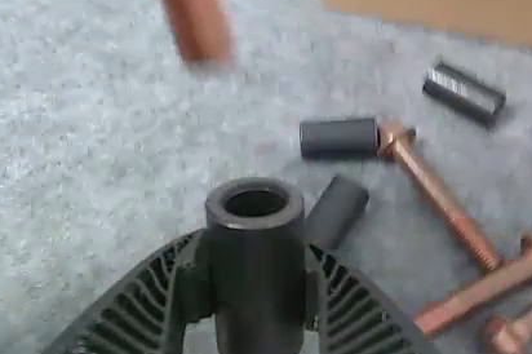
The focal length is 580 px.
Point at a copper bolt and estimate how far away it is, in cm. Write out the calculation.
Location: (395, 137)
Edge pixels: (380, 124), (501, 260)
Size in the image = sqrt((501 - 380)^2 + (260 - 124)^2) = 182 px
Real size ≈ 7.5 cm
Distance = focal length * real size / size in the image = 580 * 7.5 / 182 = 23.9 cm
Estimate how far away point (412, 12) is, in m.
0.290
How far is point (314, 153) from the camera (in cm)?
25.8
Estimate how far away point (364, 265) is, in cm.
24.2
